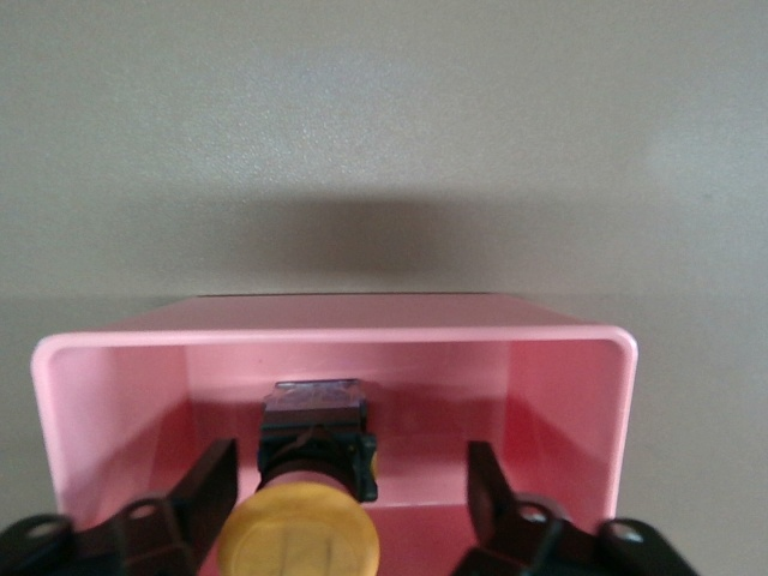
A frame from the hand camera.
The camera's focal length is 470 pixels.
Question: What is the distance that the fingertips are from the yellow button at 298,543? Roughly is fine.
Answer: Estimated at 0.06 m.

